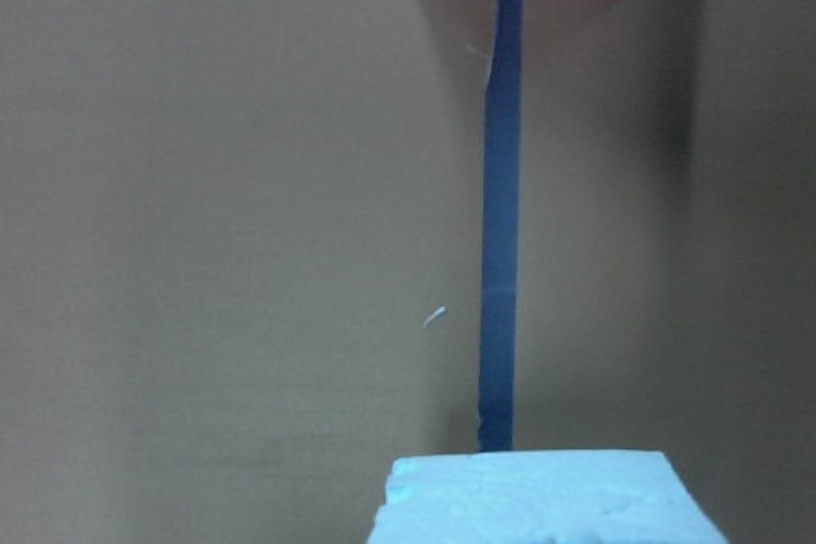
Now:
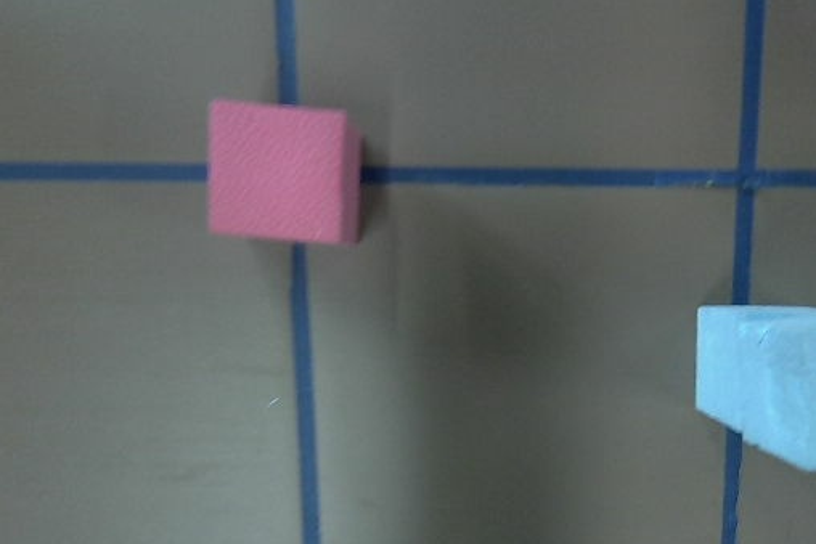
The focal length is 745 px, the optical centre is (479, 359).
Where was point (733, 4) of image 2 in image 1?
out of view
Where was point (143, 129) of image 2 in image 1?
out of view
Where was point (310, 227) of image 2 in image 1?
out of view
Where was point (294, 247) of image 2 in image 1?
[494, 4]
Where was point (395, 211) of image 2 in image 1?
out of view
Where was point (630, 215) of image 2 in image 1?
out of view
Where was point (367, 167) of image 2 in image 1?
out of view
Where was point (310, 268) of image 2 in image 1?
[523, 47]
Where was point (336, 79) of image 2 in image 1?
out of view
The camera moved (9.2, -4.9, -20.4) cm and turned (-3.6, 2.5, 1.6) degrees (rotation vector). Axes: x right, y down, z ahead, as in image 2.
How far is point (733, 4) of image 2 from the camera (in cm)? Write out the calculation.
In image 1: out of view, so can't triangulate
Depth by eye ≈ 39.5 cm
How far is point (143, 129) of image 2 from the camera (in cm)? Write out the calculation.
In image 1: out of view, so can't triangulate
Depth by eye ≈ 38.8 cm
